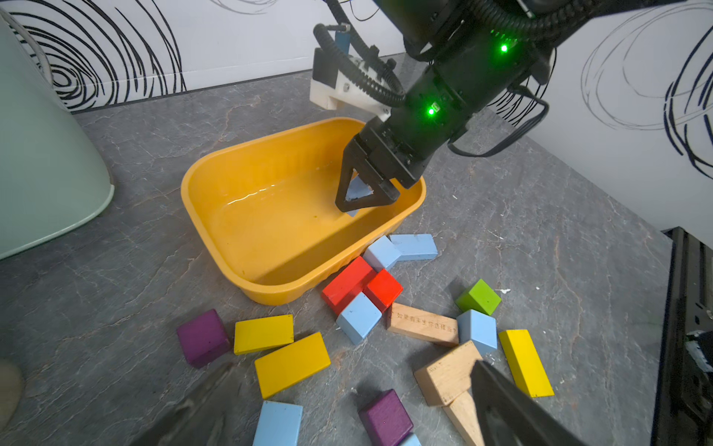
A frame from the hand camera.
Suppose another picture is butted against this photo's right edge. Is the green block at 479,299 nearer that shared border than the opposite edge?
yes
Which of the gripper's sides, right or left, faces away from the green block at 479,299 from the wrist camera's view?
left
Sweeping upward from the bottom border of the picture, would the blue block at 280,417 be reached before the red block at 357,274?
yes
